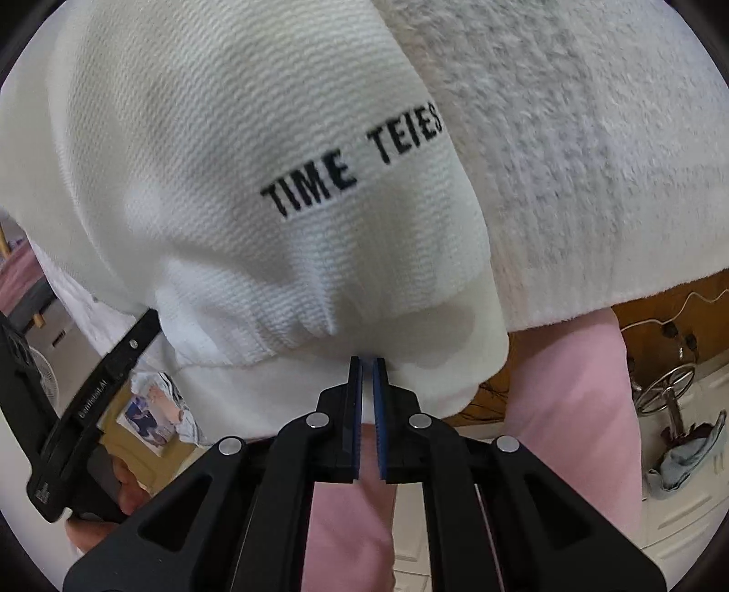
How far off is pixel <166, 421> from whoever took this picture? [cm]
approx. 115.9 cm
